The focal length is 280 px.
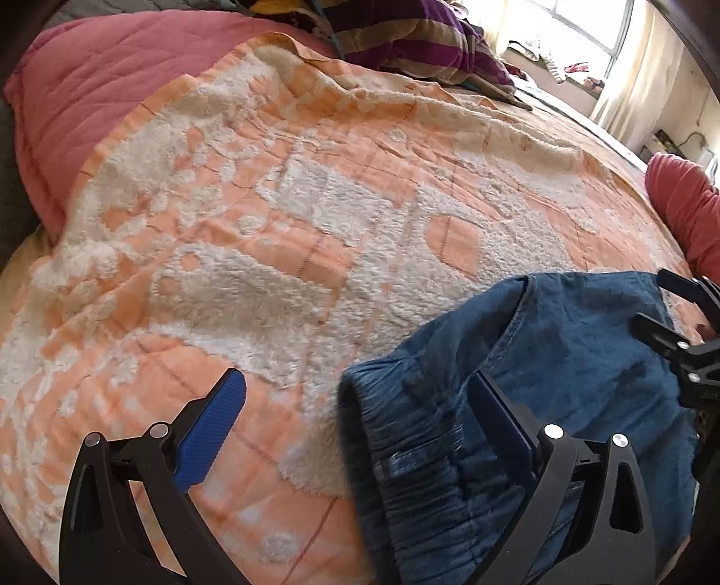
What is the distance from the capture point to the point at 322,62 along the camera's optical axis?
24.4 cm

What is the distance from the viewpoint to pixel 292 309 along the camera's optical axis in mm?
148

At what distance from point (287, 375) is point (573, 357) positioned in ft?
0.552

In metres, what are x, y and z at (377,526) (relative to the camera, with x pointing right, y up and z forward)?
(0.009, -0.101, 0.090)

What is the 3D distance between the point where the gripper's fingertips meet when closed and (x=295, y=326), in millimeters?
40

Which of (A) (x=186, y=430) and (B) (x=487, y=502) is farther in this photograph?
(B) (x=487, y=502)

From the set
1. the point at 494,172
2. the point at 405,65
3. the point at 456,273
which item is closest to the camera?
the point at 456,273

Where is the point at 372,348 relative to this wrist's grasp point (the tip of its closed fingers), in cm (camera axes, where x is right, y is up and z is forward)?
(0.8, 0.7, 1.3)

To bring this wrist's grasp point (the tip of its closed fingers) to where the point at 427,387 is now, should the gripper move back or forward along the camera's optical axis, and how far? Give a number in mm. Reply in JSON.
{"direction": "back", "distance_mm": 20}

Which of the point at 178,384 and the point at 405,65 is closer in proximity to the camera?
the point at 178,384

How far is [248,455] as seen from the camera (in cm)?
10.3

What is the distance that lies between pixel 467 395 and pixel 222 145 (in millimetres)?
272

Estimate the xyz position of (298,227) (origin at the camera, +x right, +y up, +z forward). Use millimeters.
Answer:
(-40, 46, 178)

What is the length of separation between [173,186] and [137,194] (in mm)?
32

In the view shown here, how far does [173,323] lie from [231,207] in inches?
3.71

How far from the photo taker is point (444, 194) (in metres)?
0.220

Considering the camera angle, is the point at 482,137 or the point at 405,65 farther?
the point at 405,65

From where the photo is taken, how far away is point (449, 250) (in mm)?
186

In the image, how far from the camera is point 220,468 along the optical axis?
0.095 meters

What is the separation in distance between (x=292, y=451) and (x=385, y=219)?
15.9 centimetres

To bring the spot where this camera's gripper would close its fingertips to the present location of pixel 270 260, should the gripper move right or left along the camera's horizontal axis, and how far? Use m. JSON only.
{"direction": "left", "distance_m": 0.052}

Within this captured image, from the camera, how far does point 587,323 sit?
15.6 centimetres

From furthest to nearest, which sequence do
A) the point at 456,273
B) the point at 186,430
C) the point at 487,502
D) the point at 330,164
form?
the point at 330,164, the point at 456,273, the point at 487,502, the point at 186,430

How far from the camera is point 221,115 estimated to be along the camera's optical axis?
0.194 m

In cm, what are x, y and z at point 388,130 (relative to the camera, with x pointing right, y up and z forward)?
(3.5, 18.5, 26.8)

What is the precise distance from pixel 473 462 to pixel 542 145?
411 mm

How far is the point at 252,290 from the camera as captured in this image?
0.488ft
